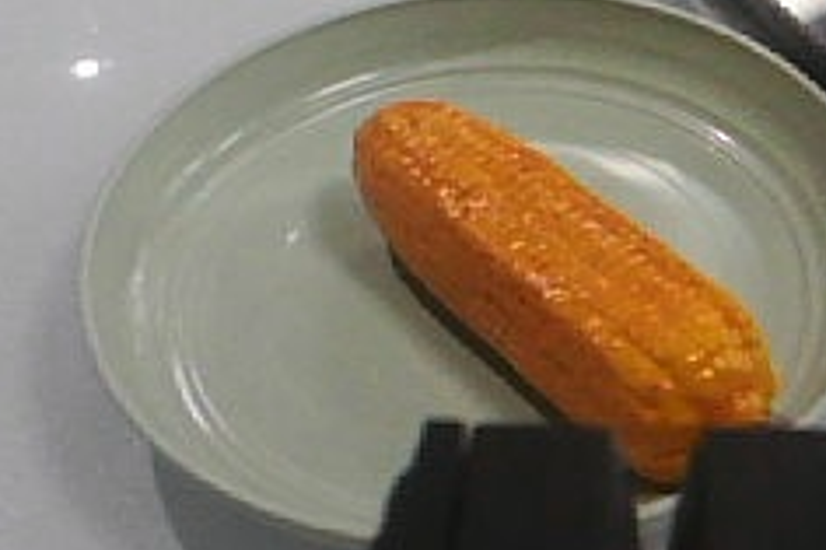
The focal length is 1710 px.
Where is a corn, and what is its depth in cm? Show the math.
Pixel: (561, 282)
Opposite edges: (497, 356), (613, 207)
Apparent span = sqrt((613 - 497)^2 + (356 - 207)^2) = 189 px
Real span: about 4.4 cm
Depth = focal length * real span / apparent span = 1710 * 4.4 / 189 = 39.8 cm
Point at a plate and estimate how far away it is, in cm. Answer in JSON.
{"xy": [264, 345], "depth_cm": 41.7}
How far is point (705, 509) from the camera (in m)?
0.104
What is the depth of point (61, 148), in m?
0.490
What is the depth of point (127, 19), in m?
0.540
